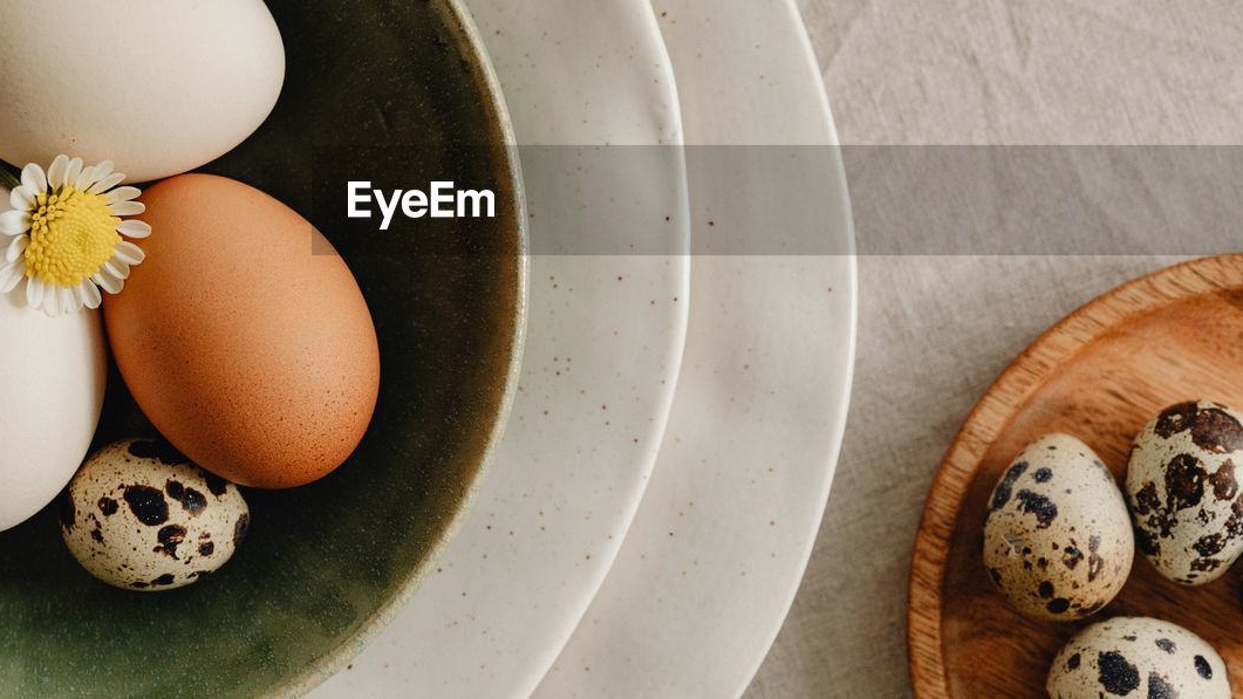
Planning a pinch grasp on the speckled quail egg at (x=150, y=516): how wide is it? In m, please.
Approx. 0.025 m

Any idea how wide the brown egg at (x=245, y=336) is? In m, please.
Approx. 0.041 m

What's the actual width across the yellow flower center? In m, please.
Approx. 0.016 m

